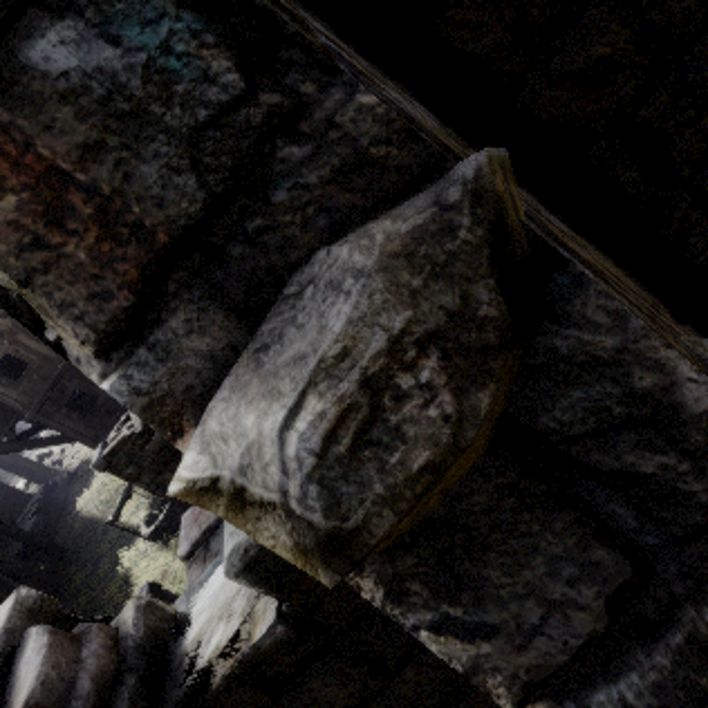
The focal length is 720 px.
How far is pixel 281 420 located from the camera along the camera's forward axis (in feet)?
3.60

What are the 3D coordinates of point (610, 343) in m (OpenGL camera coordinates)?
(0.44, 0.02, -1.23)

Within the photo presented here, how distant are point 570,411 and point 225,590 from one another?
3.66 metres

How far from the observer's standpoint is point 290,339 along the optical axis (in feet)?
3.80

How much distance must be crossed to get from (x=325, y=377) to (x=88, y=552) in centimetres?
3046

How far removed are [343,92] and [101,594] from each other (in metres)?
26.1

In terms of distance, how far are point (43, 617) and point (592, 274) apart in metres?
4.76

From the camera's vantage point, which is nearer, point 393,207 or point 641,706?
point 393,207

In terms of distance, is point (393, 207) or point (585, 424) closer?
point (393, 207)

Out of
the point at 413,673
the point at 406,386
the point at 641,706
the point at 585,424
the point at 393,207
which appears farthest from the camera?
the point at 413,673

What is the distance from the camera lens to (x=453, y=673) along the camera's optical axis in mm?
4598

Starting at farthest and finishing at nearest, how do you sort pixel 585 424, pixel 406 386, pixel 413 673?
pixel 413 673 → pixel 585 424 → pixel 406 386

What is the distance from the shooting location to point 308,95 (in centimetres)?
116

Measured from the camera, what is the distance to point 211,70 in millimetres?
1162

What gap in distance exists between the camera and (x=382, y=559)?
1432 millimetres

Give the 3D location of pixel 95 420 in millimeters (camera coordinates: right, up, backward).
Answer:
(-9711, -2194, -28642)

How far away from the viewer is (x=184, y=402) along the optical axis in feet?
4.50

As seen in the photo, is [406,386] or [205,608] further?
[205,608]

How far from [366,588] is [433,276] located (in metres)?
0.66

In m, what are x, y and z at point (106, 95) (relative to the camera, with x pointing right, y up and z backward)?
(-0.43, 0.45, -1.20)

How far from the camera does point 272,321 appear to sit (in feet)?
3.99

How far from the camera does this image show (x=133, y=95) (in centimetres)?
119

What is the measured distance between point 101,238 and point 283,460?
531 mm
